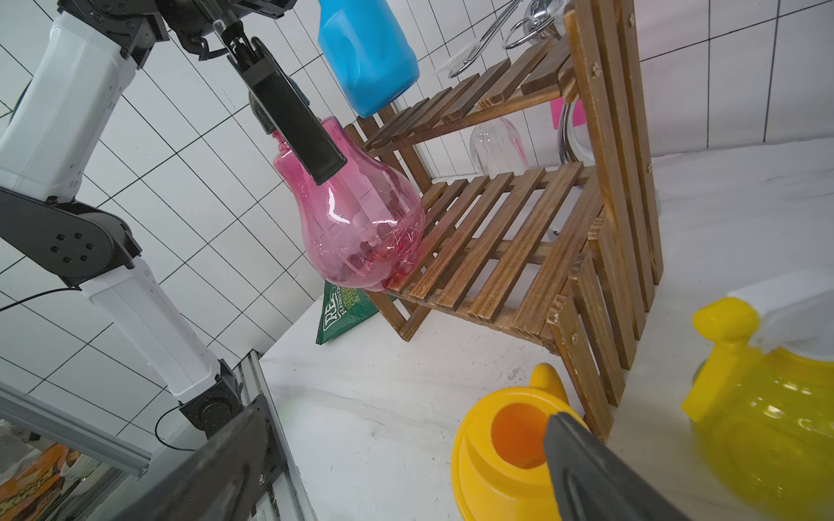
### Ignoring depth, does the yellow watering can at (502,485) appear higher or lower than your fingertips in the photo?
lower

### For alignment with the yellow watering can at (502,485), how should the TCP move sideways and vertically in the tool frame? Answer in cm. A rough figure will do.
right by 6 cm and down by 10 cm

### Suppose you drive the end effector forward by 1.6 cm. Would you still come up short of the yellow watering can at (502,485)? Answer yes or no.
yes

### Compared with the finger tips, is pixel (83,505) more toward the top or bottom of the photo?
bottom

